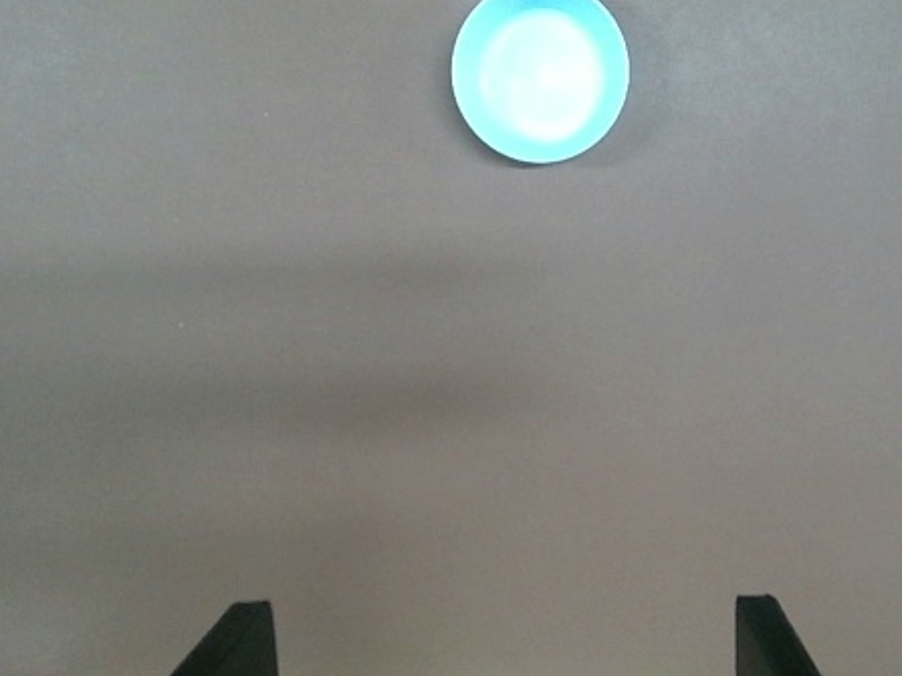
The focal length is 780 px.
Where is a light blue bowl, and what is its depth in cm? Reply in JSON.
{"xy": [541, 59], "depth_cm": 56.3}
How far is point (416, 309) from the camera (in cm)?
60.6
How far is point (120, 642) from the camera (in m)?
0.675
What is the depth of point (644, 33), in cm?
55.8
